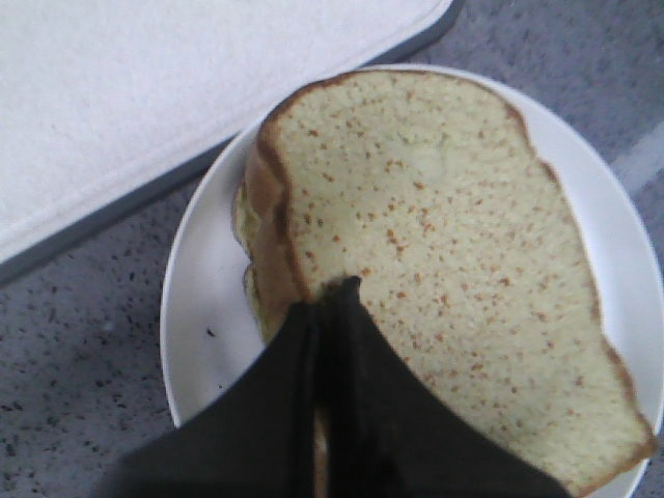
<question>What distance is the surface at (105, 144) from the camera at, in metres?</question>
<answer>0.18</answer>
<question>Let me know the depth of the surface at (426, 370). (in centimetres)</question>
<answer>13</answer>
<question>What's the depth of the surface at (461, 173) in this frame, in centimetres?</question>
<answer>14</answer>
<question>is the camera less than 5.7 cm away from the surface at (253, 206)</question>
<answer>no</answer>
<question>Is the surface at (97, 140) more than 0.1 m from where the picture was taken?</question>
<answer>yes</answer>
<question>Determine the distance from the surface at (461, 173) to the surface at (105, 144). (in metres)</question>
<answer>0.12</answer>
